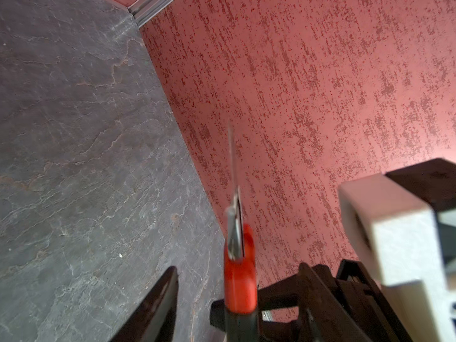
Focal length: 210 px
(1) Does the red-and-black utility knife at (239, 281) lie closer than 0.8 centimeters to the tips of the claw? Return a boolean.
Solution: false
